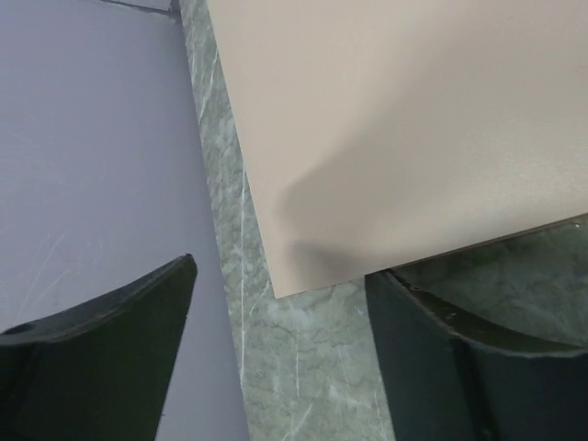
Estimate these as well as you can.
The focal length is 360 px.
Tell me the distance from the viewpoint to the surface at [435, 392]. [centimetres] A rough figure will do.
Around 8 centimetres.
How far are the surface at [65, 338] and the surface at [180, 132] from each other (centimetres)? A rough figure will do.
About 32 centimetres, straight-line.
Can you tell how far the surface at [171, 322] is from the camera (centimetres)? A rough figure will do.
12 centimetres.
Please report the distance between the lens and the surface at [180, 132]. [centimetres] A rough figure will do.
Approximately 36 centimetres.
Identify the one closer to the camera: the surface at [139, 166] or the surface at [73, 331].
The surface at [73, 331] sits closer.
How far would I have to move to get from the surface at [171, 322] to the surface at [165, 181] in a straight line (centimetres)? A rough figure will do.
About 24 centimetres, straight-line.
